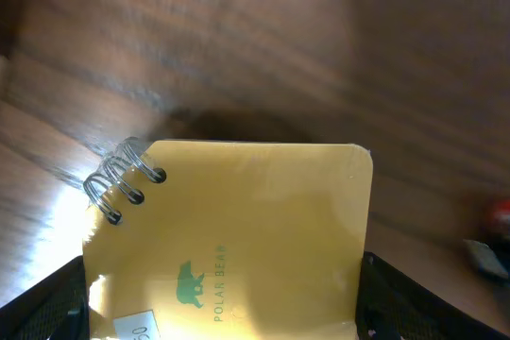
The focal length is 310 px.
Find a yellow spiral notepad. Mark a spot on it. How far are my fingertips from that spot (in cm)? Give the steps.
Where the fingertips would meet: pixel (217, 281), depth ≈ 9.5 cm
Yellow spiral notepad: pixel (226, 259), depth ≈ 7.9 cm
Ahead = object depth − fingertip depth = 7.9 − 9.5 = -1.6 cm
Right of the fingertips ≈ 0.2 cm
Down from the fingertips ≈ -1.2 cm
Straight-line distance = √(ahead² + right² + down²) = √((-1.6)² + 0.2² + (-1.2)²) = 2.0 cm
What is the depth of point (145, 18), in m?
0.103
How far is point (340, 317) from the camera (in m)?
0.083
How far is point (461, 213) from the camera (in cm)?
11.4
